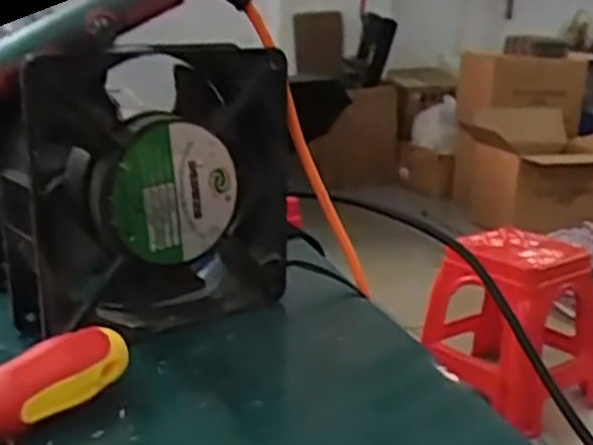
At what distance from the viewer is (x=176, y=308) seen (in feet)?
1.19

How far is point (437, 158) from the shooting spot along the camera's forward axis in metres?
2.82

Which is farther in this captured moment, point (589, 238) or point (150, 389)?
point (589, 238)

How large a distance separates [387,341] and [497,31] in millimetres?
2106

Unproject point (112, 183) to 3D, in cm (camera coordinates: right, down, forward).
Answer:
(-7.5, -1.6, 32.0)

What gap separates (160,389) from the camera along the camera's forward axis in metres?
0.30

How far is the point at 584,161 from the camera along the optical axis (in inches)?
96.21

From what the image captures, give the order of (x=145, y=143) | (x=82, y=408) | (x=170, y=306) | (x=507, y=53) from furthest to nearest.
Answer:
(x=507, y=53)
(x=170, y=306)
(x=145, y=143)
(x=82, y=408)

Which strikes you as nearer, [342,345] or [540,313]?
[342,345]

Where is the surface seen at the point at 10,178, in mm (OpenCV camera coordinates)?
(-118, -18, 326)

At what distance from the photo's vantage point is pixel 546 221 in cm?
238.9

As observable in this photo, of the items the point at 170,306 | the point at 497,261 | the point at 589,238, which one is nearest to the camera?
the point at 170,306

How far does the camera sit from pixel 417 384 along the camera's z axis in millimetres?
300

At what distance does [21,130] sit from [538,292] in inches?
54.95

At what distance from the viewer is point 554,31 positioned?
2446 millimetres

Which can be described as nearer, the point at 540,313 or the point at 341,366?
the point at 341,366

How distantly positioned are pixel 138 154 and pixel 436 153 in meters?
2.56

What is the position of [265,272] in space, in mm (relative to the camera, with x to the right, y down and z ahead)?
(-15, 24, 374)

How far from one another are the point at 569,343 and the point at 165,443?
1510mm

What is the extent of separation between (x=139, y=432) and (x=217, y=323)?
9.2 centimetres

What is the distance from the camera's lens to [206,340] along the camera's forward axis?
1.111 feet

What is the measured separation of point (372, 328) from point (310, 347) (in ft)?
0.11

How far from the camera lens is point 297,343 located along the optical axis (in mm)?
344
